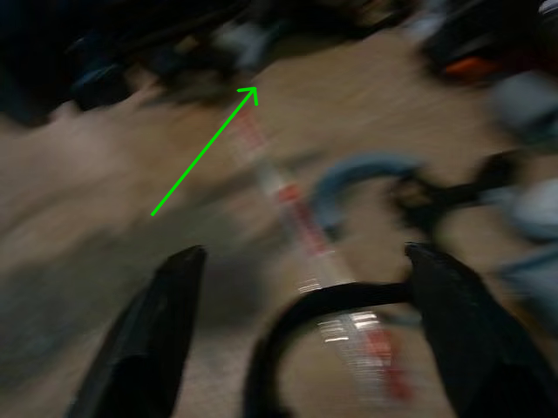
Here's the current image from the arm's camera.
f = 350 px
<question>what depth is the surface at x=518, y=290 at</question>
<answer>roughly 13.5 centimetres</answer>
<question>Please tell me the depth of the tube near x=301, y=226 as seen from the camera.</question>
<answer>roughly 18.5 centimetres</answer>
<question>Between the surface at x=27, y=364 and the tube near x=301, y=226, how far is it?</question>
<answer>roughly 13.4 centimetres</answer>
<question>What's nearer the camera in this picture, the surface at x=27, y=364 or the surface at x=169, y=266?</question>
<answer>the surface at x=169, y=266</answer>
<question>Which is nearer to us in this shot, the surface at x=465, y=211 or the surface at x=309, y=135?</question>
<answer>the surface at x=465, y=211</answer>
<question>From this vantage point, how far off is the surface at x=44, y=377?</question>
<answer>roughly 14.0 centimetres</answer>
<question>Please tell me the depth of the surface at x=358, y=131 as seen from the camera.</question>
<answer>roughly 24.9 centimetres</answer>
